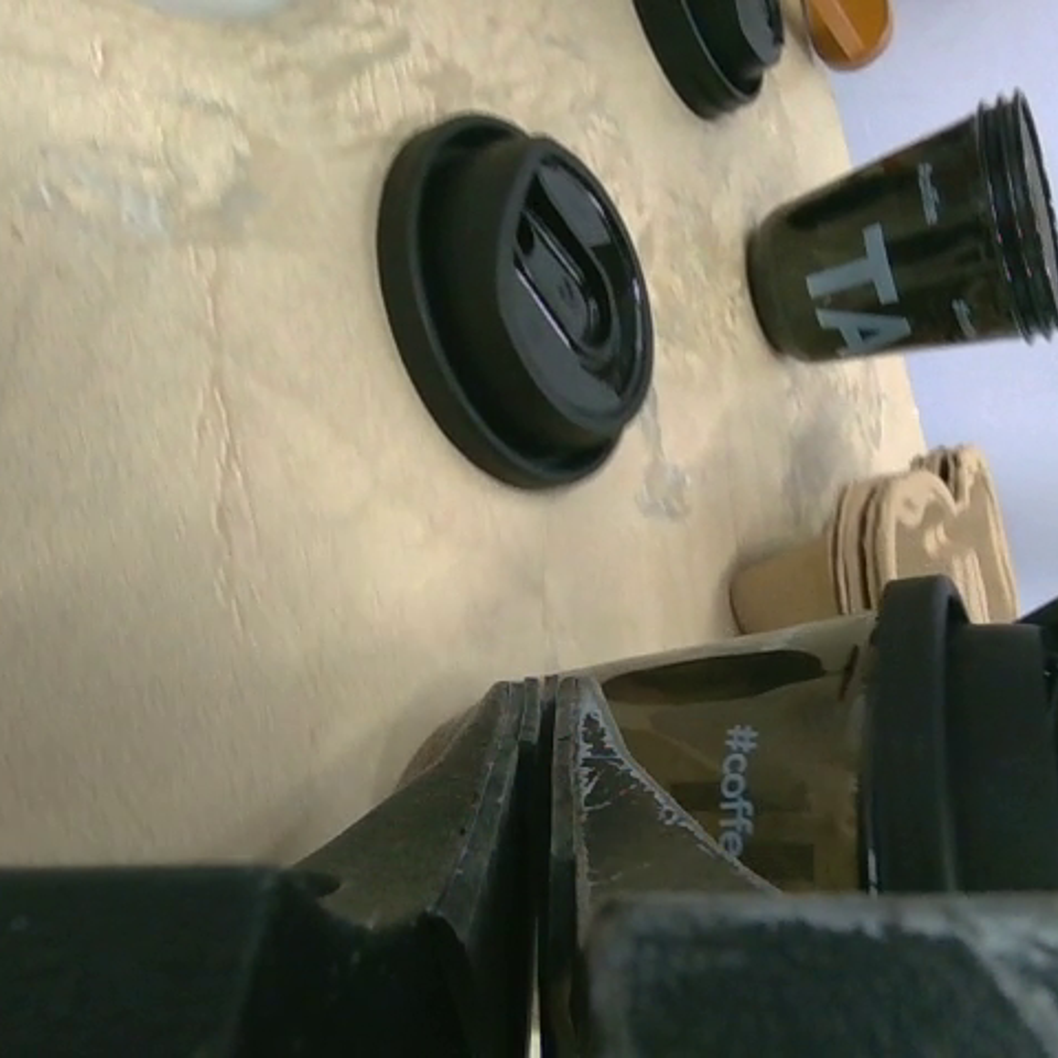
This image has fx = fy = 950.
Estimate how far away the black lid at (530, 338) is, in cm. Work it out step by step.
True size ≈ 8.6 cm
Edge pixels: (451, 119), (581, 477)
Size in the image = √((581 - 451)² + (477 - 119)²) = 381 px
Depth = focal length · true size / size in the image = 950 · 8.6 / 381 = 21.4 cm
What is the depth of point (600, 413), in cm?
22.2
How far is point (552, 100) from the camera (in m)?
0.262
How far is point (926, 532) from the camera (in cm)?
34.3
